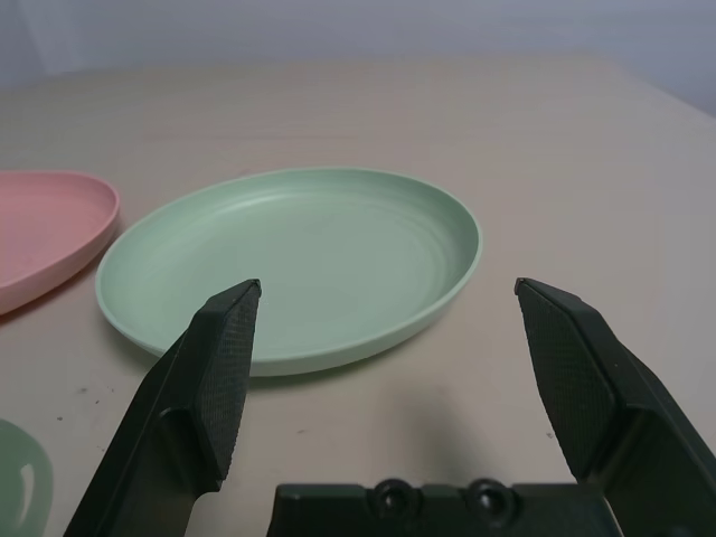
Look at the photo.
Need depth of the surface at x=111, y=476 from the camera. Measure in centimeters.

6.5 cm.

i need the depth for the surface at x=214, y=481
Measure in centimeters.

8.8 cm.

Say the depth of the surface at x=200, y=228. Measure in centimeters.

26.9 cm.

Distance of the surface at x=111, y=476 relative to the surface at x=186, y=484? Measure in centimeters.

2.0 cm.

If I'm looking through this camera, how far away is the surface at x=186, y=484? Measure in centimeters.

8.3 cm.

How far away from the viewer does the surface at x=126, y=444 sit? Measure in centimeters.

7.0 cm.

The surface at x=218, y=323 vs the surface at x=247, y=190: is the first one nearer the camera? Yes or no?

Yes.

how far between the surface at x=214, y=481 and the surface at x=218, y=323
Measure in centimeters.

3.2 cm.

